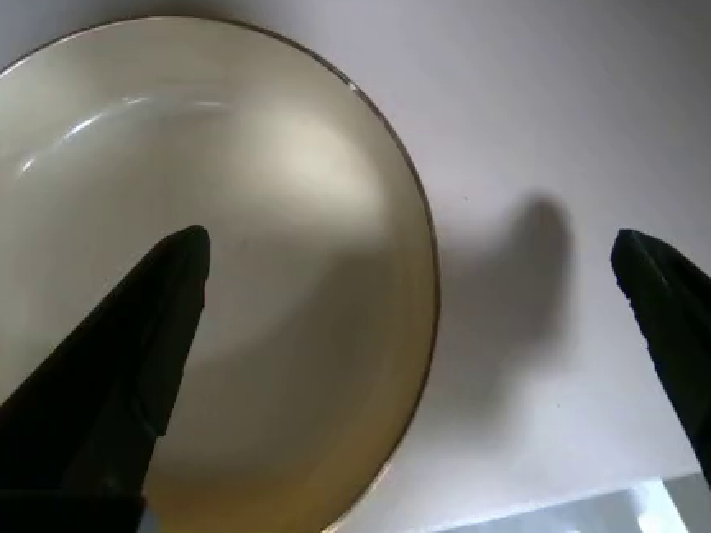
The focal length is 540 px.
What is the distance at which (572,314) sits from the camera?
156 mm

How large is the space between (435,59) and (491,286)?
0.074 meters

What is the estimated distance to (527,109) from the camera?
0.165 m

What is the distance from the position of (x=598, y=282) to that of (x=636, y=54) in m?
0.075

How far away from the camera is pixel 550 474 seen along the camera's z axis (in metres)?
0.153

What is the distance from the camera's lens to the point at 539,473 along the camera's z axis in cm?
15.3

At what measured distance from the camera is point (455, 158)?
164 mm

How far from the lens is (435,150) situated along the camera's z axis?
0.542 ft

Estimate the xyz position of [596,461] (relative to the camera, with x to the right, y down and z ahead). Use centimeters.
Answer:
(6.9, 5.6, 15.2)

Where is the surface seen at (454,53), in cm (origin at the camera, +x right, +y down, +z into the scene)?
(3.2, -6.8, 16.9)

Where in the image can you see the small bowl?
(82, 209)

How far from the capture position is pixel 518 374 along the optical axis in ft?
0.510

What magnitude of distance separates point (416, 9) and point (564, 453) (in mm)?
145

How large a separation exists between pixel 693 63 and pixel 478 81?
0.222 ft

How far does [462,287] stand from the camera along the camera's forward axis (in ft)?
0.525
